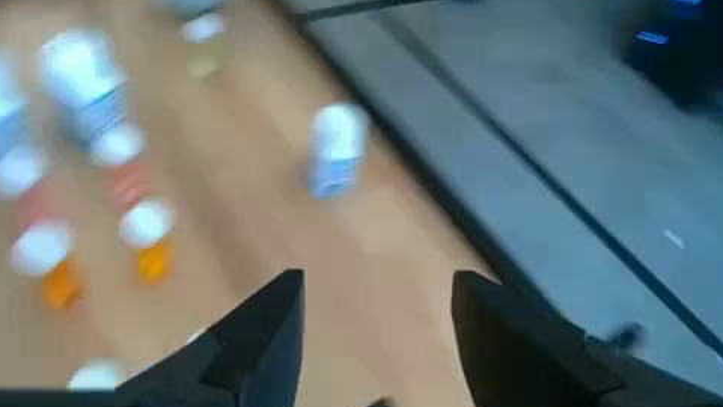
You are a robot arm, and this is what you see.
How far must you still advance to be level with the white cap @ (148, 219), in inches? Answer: Around 7.7 in to go.
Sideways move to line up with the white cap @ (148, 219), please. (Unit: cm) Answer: 12.9 cm left, more or less.
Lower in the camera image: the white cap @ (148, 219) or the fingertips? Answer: The fingertips are lower in the camera image.
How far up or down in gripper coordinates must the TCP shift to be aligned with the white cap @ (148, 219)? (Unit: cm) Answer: Go 5.6 cm down.
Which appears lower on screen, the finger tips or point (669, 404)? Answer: Point (669, 404) is lower in the shot.
